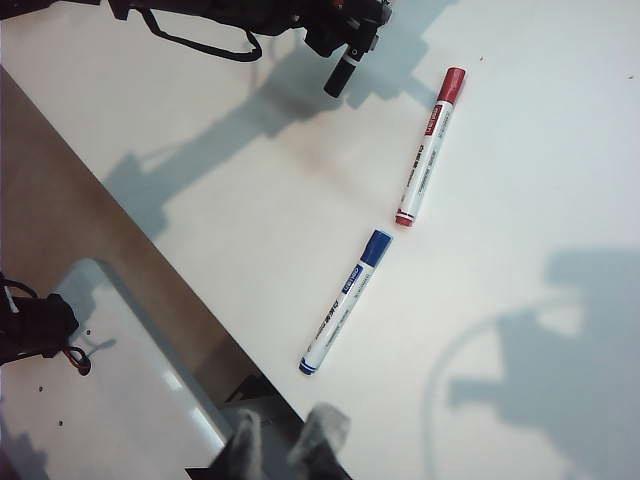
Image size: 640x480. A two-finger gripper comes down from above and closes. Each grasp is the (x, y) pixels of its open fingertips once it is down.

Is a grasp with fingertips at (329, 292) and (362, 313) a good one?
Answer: Yes

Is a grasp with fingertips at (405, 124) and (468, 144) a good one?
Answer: Yes

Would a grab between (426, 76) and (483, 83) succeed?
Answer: No

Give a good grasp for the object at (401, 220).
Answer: [[411, 144], [450, 154]]

